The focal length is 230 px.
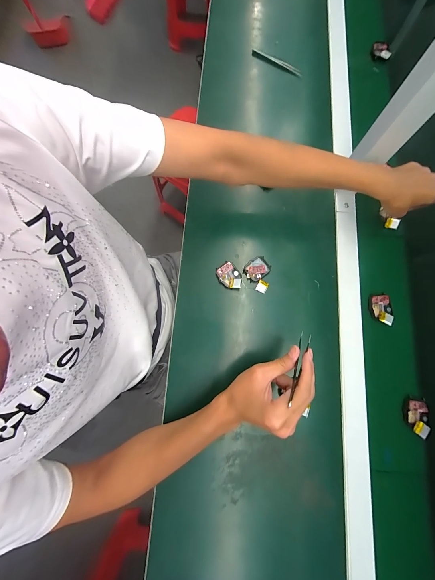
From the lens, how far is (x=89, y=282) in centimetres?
29.3

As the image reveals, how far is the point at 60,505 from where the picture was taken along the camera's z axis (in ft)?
0.995

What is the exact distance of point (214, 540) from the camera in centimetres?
38.8

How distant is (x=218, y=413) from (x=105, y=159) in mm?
340

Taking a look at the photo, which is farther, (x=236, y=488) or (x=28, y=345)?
(x=236, y=488)

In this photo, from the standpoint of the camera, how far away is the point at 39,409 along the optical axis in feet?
0.844

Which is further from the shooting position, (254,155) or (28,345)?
(254,155)

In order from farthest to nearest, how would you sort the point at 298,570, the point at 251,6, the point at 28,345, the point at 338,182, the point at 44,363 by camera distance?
1. the point at 251,6
2. the point at 298,570
3. the point at 338,182
4. the point at 44,363
5. the point at 28,345

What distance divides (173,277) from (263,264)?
30.1 cm

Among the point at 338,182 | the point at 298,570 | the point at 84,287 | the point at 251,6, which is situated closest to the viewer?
the point at 84,287

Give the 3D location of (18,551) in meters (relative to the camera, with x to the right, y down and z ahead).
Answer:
(-0.815, 1.073, 1.091)

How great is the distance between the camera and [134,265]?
0.383m

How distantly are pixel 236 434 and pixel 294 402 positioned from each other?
0.586 ft

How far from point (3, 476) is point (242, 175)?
427 millimetres

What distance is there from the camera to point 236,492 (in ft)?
1.282

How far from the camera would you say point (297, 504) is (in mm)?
389

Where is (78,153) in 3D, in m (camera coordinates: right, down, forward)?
(-0.132, -0.132, 0.222)

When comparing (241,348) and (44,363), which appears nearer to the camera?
(44,363)

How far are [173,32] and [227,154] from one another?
1635 mm

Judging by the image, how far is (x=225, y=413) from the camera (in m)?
0.330

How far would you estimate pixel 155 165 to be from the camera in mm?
264

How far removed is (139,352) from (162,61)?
182.4cm

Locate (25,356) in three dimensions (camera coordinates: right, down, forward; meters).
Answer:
(-0.165, 0.056, 0.217)
